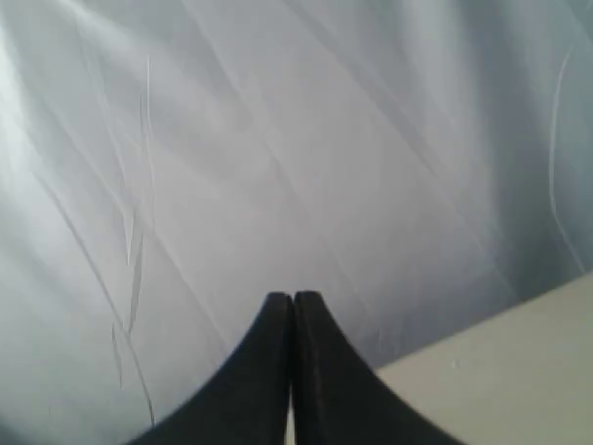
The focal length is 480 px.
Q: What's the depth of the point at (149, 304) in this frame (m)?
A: 0.856 m.
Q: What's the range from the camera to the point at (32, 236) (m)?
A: 0.844 m.
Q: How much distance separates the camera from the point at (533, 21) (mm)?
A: 711 mm.
